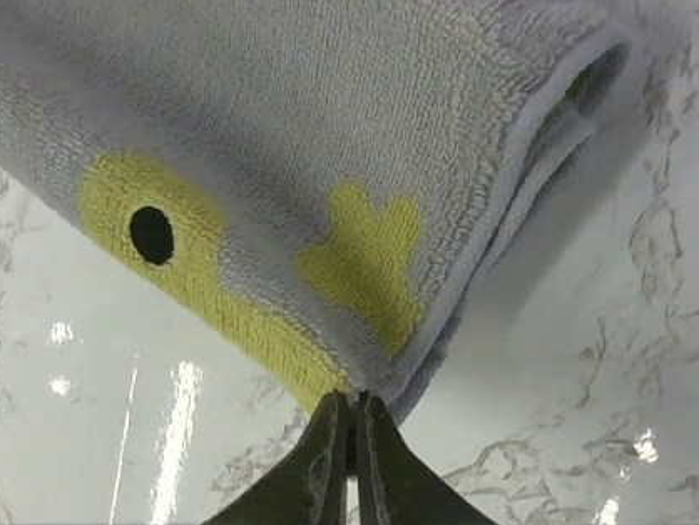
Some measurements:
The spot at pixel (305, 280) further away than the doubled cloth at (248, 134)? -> no
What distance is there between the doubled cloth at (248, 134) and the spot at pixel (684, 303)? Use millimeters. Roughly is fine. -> 118
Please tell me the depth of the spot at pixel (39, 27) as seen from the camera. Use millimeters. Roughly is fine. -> 214
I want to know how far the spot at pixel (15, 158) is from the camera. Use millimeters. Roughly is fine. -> 185
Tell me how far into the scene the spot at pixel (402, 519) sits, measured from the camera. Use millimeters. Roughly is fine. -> 78
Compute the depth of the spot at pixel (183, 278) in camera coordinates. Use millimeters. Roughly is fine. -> 160
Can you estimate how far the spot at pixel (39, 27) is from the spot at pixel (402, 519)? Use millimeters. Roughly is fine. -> 201
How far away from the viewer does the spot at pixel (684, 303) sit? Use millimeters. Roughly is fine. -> 147
